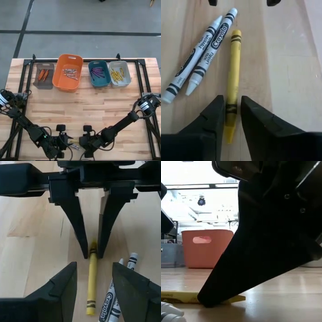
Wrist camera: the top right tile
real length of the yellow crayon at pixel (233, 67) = 9.3 cm
